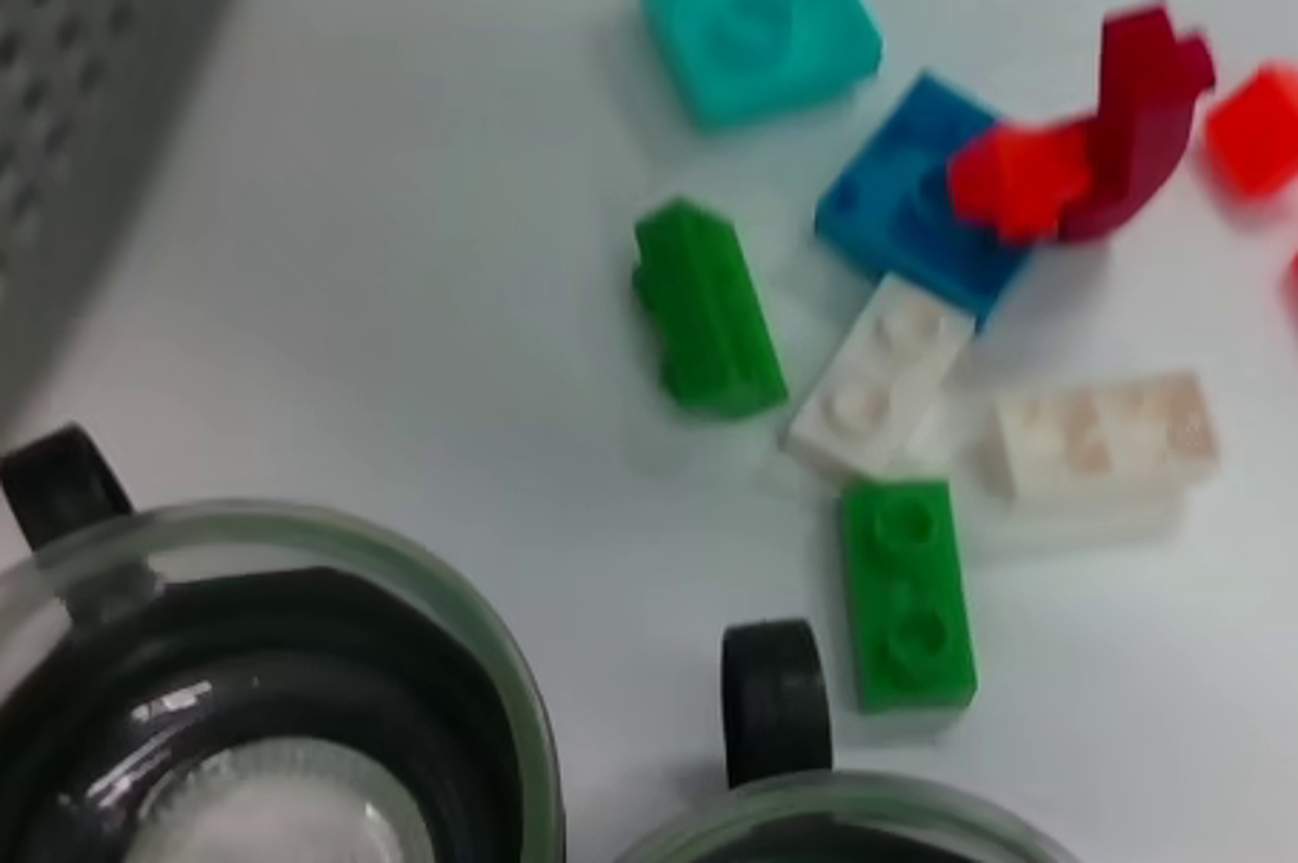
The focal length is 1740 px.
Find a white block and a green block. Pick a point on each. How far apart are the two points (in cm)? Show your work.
White block: at (867, 404), depth ≈ 25.3 cm
Green block: at (913, 638), depth ≈ 23.9 cm
Gap across the image ≈ 3.2 cm
Depth gap = 25.3 - 23.9 = 1.4 cm
Total distance = √(gap across the image² + depth gap²) = √(3.2² + 1.4²) = 3.5 cm
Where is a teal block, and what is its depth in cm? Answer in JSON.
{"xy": [759, 24], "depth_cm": 28.5}
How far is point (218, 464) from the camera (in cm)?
25.2
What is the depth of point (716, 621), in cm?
24.7
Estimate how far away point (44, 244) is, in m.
0.23
